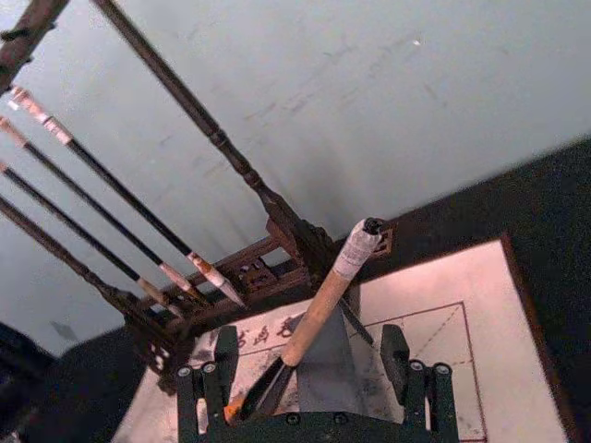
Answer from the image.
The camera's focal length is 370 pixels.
Depth reading at the spot at pixel (404,161), in mm? -> Approximately 379 millimeters.
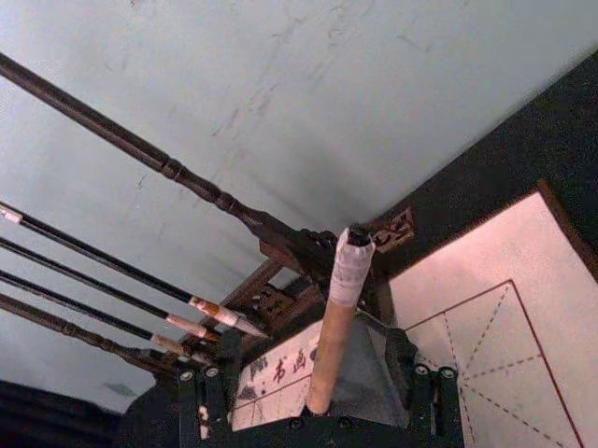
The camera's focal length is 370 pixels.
Depth reading at the spot at pixel (441,220), in mm? -> Approximately 308 millimeters.
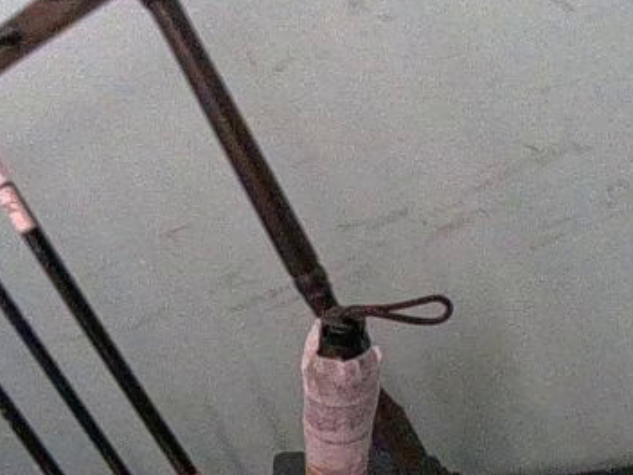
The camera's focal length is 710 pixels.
Depth reading at the spot at pixel (252,385), in mm? -> Approximately 471 millimeters.
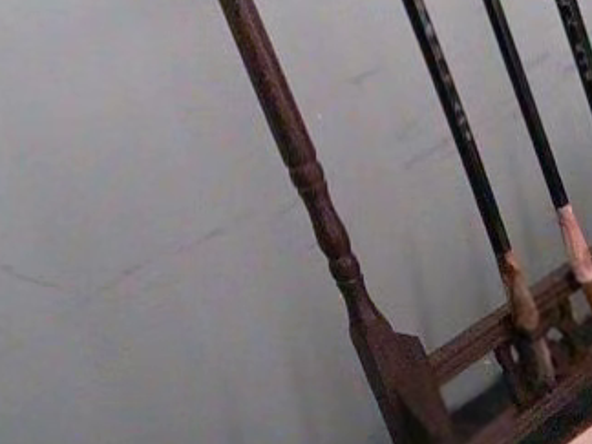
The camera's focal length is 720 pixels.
Depth reading at the spot at pixel (39,190), in mm? -> Approximately 351 millimeters.
